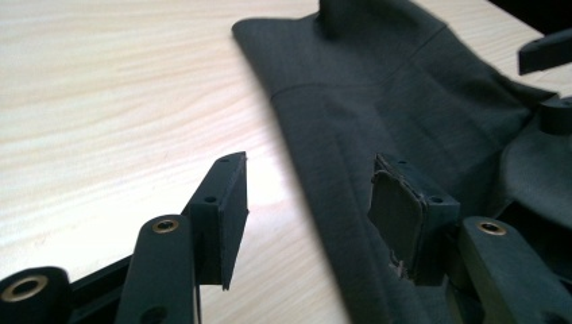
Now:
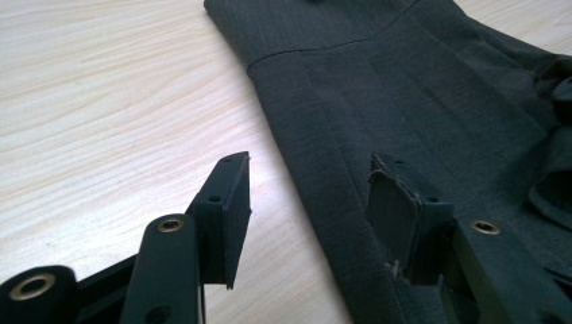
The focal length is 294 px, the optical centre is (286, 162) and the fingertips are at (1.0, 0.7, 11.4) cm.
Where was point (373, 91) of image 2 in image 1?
[378, 130]
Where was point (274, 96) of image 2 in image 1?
[294, 126]
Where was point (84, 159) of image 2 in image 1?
[120, 164]
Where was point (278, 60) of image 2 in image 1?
[299, 92]
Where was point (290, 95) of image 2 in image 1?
[308, 126]
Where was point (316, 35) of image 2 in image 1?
[332, 72]
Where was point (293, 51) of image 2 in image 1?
[312, 85]
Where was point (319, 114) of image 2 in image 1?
[332, 145]
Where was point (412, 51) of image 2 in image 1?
[414, 95]
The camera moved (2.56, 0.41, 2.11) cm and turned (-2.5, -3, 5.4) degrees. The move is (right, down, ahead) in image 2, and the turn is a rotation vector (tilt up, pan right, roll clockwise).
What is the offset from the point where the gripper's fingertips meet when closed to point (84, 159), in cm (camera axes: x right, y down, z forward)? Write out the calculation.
In image 1: (120, 164)
Lens distortion: small
Without the rotation = (120, 164) rotated by (2.5, 3, -5.4) degrees = (140, 166)
Shift in x = 140 - 84 = 56 px
Pixels from centre = 140 - 286 = -146 px
Depth = (focal length * move right - pixels from centre * move ahead) / shift = (294 * 2.56 - (-146) * 2.11) / 56 = (752.64 - (-308.06)) / 56 = 1060.7 / 56 = 18.9 cm
Right of the camera = (x - centre x) * depth / focal length = (84 - 286) * 18.9 / 294 = -13.0 cm
Down from the camera = (y - centre y) * depth / focal length = (159 - 162) * 18.9 / 294 = -0.2 cm
Offset = (right, down, depth) - fingertips = (-13.0, -0.2, 18.9) - (1.0, 0.7, 11.4) = (-14.0, -0.9, 7.5) cm
Between the fingers? no
